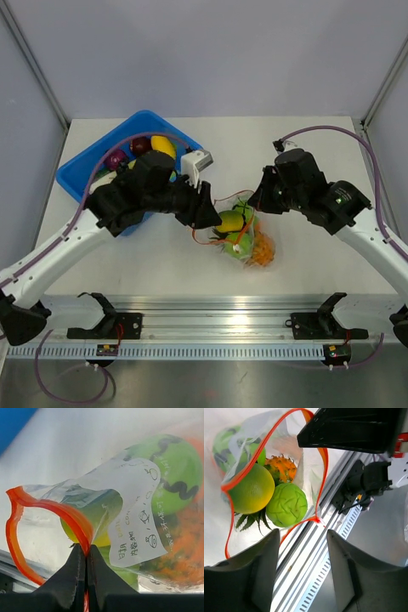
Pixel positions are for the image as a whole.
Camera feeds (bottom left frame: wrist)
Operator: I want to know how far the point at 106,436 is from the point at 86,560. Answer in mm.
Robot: roughly 326 mm
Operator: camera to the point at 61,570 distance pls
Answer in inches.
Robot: roughly 3.9 in
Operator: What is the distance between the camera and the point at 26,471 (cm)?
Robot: roughly 48.3 cm
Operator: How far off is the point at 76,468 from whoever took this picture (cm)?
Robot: roughly 43.8 cm
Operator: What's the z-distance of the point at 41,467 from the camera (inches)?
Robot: roughly 18.4 in
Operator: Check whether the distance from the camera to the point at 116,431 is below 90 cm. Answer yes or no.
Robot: yes
